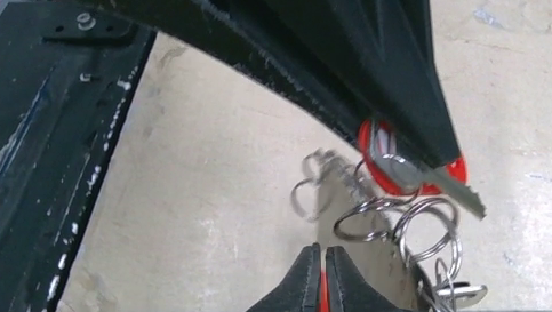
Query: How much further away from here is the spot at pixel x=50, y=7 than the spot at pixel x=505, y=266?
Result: About 16.5 cm.
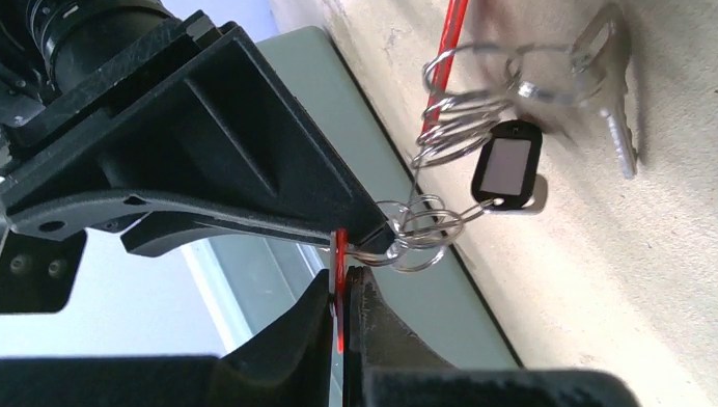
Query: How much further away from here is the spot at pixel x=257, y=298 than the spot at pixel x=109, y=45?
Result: About 21.2 cm.
